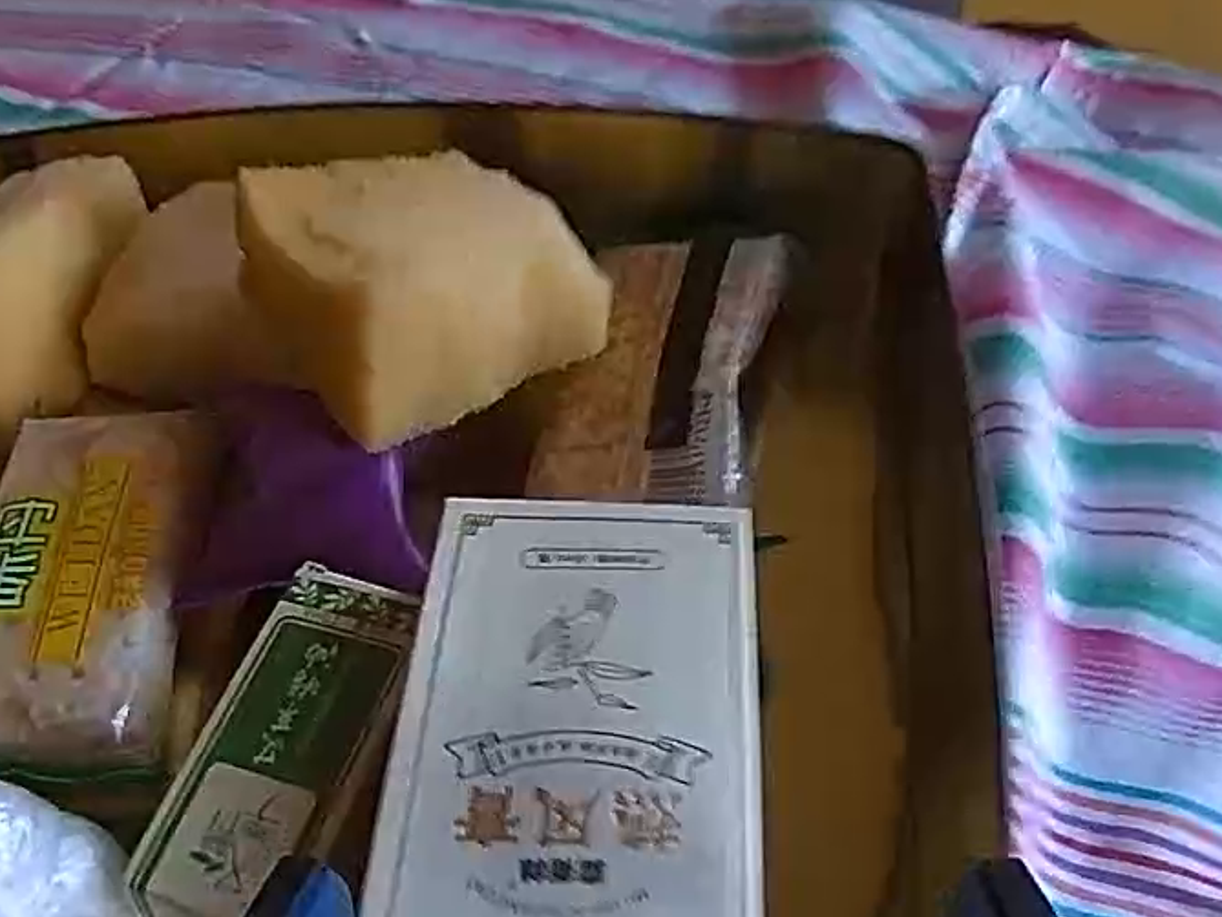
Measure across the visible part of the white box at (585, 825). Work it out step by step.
Physical span ~ 5.2 cm
Opposite edges: (375, 824), (764, 827)
Span in pixels = sqrt((764 - 375)**2 + (827 - 824)**2) = 389 px
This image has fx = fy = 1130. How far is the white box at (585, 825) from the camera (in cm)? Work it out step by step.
Depth = focal length * physical span / span in pixels = 1130 * 5.2 / 389 = 15.1 cm
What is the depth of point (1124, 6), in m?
0.75
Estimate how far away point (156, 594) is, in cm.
21.5
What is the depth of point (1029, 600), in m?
0.23
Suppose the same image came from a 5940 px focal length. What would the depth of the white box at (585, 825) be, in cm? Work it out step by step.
Depth = focal length * physical span / span in pixels = 5940 * 5.2 / 389 = 79.4 cm
